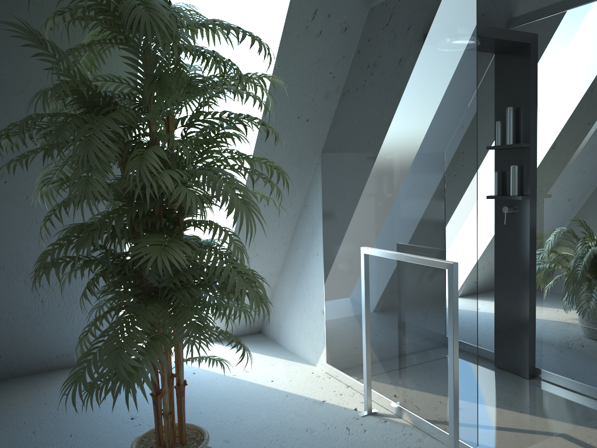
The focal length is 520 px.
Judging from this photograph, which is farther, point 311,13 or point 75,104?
point 311,13

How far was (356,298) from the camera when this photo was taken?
2884 millimetres

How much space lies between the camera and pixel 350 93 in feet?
9.18

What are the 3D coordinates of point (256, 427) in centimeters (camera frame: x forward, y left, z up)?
(254, 21, -100)

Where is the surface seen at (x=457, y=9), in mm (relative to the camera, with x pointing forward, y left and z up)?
(2093, -643, 867)

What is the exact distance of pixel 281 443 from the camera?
7.83 feet

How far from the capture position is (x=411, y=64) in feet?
7.73

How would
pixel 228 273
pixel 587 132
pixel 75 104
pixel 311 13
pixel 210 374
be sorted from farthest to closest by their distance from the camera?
pixel 210 374 → pixel 587 132 → pixel 311 13 → pixel 75 104 → pixel 228 273

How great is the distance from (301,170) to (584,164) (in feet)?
5.08

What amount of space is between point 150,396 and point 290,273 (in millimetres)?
1198

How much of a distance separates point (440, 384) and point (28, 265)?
2.21m

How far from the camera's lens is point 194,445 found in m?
1.89

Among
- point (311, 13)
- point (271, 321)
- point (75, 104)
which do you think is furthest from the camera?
point (271, 321)

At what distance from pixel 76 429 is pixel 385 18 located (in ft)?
8.32

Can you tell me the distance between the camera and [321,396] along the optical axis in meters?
2.88

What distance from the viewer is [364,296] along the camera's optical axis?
8.49 feet

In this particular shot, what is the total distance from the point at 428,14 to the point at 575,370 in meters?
2.05

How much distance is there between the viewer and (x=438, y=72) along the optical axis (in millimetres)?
2210

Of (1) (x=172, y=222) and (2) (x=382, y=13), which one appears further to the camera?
(2) (x=382, y=13)

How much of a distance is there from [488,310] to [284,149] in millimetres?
1682

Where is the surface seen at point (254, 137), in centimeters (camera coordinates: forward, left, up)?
(289, 25, 48)

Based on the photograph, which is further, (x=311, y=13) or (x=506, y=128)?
(x=506, y=128)

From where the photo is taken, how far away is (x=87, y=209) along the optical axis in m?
2.72
